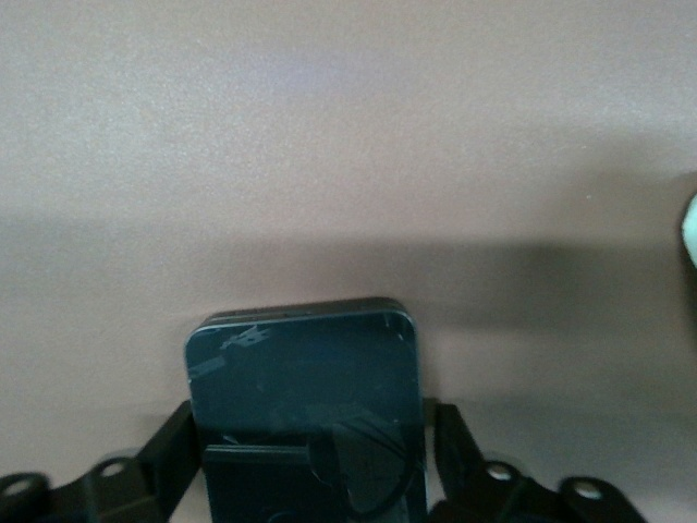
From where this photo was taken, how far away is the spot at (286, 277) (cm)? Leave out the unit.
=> 13.9
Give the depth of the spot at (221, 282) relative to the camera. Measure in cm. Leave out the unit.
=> 13.8
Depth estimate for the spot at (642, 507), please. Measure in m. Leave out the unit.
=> 0.156
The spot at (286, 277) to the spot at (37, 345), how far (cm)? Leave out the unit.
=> 8.6
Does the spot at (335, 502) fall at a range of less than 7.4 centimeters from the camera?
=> No.
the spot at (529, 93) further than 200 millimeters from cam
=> No.
